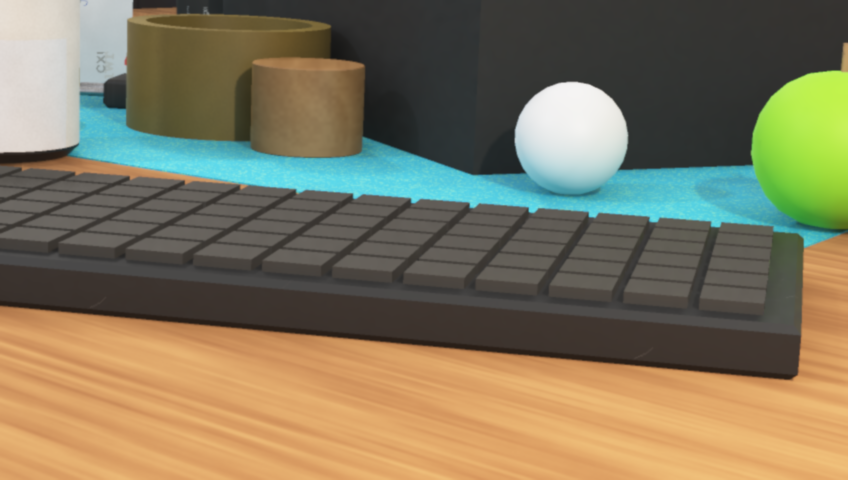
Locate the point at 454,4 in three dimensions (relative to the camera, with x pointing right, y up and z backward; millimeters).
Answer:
(12, 96, -743)

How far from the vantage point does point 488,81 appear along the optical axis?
0.73 meters

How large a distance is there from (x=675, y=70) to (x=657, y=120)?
22mm

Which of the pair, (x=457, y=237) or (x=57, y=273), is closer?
(x=57, y=273)

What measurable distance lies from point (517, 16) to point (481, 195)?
85 millimetres

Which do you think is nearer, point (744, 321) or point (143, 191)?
point (744, 321)

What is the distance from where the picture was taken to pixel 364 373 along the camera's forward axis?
438 millimetres

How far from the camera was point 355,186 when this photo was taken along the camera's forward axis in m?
0.70

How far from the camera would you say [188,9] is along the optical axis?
1031 mm

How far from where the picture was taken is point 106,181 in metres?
0.59

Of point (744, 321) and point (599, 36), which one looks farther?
point (599, 36)

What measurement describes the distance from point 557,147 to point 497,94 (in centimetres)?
6.5

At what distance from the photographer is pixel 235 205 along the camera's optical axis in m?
0.56

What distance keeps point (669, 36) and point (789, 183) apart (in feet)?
0.49

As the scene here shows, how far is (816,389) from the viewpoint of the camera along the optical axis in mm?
441

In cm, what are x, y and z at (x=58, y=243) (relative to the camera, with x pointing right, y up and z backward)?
(-9.8, -0.1, -49.0)

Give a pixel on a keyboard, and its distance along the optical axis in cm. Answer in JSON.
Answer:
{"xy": [406, 271], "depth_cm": 47.3}

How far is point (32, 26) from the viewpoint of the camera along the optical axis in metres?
0.71
